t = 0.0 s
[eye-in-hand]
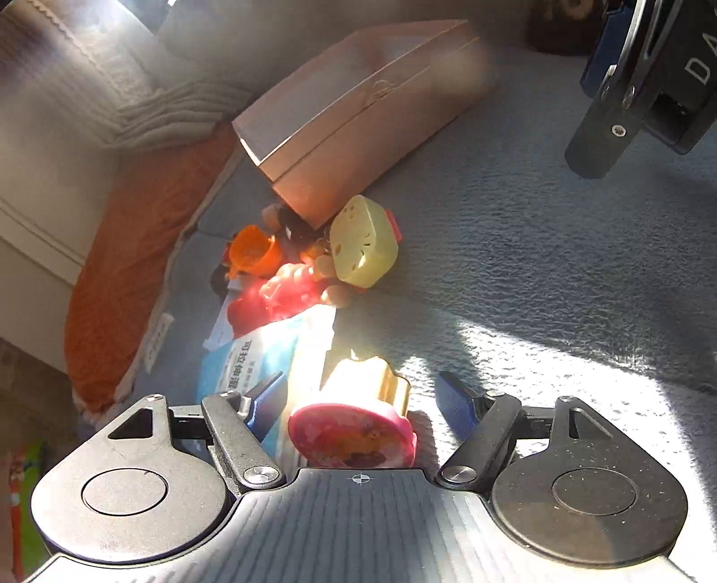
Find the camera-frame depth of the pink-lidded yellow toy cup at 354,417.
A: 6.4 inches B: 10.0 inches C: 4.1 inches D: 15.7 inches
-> C
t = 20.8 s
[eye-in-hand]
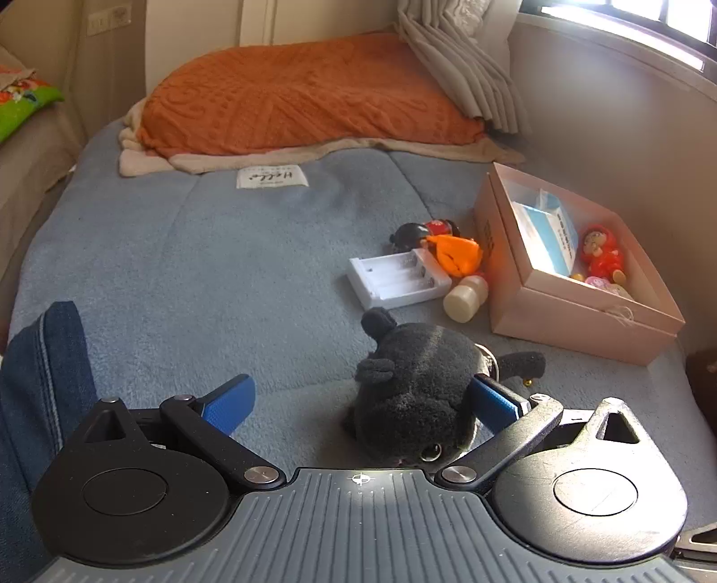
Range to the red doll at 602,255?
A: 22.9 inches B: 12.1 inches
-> B
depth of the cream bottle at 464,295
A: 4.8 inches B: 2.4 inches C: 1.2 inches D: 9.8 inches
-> D
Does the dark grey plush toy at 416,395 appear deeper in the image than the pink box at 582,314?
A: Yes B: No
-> B
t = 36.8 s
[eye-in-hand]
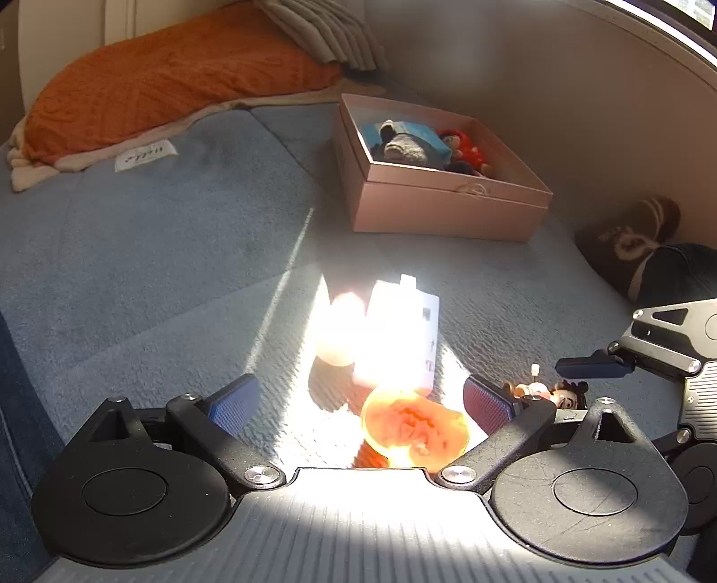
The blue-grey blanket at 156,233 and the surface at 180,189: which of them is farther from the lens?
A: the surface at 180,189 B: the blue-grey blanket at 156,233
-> A
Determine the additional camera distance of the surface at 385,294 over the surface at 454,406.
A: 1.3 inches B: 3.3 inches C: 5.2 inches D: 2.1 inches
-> A
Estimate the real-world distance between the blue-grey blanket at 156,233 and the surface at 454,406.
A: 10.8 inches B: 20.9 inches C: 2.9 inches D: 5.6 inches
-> A
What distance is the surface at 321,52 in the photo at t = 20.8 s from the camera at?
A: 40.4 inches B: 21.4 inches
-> B
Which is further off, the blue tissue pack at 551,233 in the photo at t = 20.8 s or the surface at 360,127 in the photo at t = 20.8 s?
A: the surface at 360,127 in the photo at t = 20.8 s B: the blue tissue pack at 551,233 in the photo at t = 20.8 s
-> A
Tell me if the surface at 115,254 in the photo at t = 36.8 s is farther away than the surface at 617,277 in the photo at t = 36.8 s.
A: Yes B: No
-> B
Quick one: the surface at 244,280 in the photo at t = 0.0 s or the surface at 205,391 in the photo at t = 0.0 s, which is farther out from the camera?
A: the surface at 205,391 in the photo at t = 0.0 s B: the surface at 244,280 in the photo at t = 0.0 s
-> B
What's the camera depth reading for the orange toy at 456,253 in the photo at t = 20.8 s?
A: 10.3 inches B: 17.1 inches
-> A
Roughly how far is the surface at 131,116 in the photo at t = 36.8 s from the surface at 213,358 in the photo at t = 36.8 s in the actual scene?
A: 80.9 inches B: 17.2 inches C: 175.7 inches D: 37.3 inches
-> B
